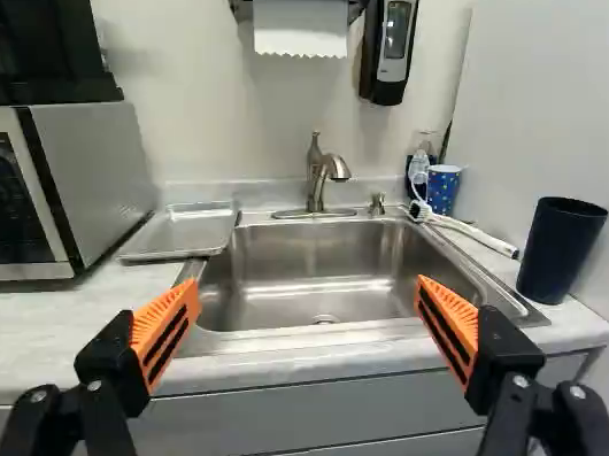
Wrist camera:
Is pixel (20,0) further away from the camera than pixel (594,416)? Write 1 for yes and 0 for no.
1
Tell me how far into the scene pixel (241,429) sits, measured from the camera. I need it in cm.
Pixel (241,429) lies at roughly 41cm from the camera.
Of pixel (176,218) and pixel (36,391), which one is farther from the camera?
Comparing pixel (36,391) with pixel (176,218), the object at greater depth is pixel (176,218).
So how far away from us is pixel (54,188) in this picture, in cm?
The estimated depth of pixel (54,188) from the camera is 44cm.
How far does the camera sit from pixel (608,396), in cm?
Pixel (608,396) has a depth from the camera of 42cm.
What is the true 3D distance from pixel (36,391) to pixel (20,0), in cm?
In the real scene, pixel (36,391) and pixel (20,0) are separated by 69cm, point to point.
how far apart pixel (241,429) and pixel (54,188)
I need it in cm.
Between pixel (241,429) and pixel (54,188), the distance is 48cm.
Distance between pixel (176,218) and pixel (594,416) please
I need it in cm.
The estimated distance from pixel (594,416) to pixel (176,218) is 89cm.
